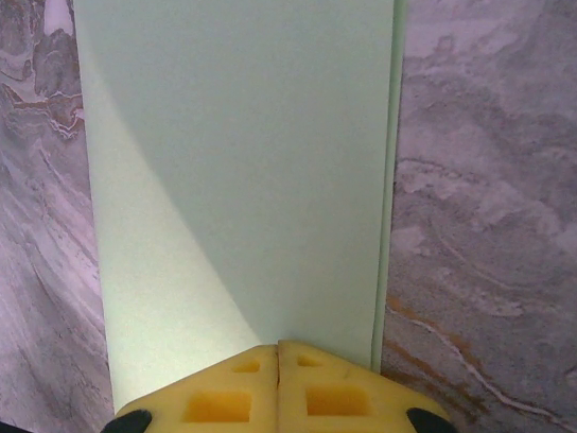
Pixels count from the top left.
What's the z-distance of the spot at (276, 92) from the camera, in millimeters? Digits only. 85
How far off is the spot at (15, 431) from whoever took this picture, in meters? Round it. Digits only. 0.15
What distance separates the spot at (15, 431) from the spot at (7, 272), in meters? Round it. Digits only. 0.09
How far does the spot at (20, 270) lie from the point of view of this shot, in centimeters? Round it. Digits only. 19
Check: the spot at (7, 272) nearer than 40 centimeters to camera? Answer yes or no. Yes
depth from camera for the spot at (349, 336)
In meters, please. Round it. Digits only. 0.08
